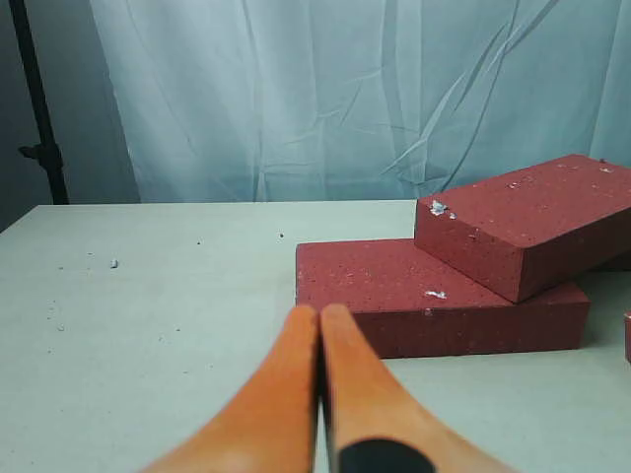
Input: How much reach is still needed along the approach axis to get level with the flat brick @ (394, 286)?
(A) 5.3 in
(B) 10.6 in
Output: (B)
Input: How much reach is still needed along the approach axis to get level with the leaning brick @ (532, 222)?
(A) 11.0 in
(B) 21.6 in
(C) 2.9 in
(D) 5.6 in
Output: (A)
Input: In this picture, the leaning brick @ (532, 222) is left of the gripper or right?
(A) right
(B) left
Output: (A)
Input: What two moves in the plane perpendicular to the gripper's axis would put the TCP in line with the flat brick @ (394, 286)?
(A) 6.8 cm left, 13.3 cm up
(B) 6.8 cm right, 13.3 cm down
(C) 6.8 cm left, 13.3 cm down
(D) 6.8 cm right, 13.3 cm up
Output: (B)
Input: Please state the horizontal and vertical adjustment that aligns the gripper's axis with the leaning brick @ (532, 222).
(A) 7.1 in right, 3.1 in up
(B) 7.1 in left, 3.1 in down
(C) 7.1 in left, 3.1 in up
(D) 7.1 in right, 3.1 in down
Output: (D)
